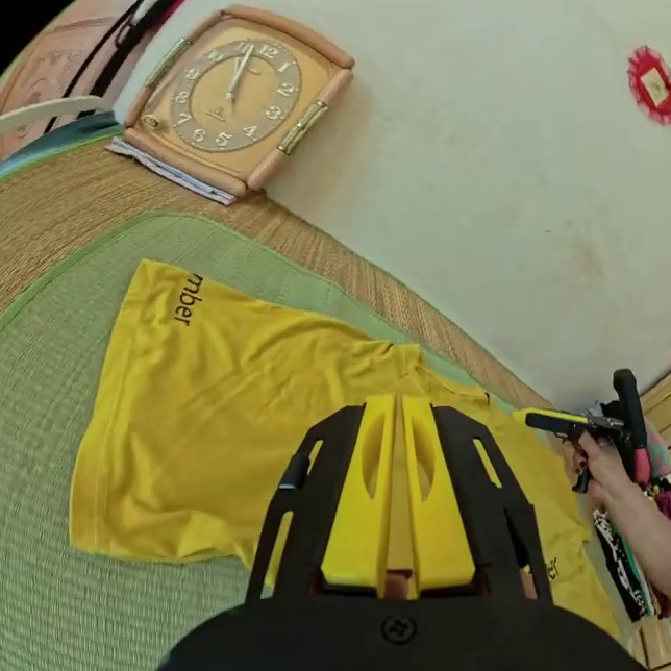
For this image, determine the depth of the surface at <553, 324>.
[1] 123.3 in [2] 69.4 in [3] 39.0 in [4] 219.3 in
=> [3] 39.0 in
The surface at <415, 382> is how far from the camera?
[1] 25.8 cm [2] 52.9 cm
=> [2] 52.9 cm
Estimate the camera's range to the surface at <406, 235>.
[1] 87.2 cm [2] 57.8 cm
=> [1] 87.2 cm
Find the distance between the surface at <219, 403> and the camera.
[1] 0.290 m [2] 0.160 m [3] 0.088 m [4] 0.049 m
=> [1] 0.290 m
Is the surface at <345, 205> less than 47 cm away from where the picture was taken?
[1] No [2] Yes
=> [1] No
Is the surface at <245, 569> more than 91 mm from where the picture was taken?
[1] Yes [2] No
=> [1] Yes
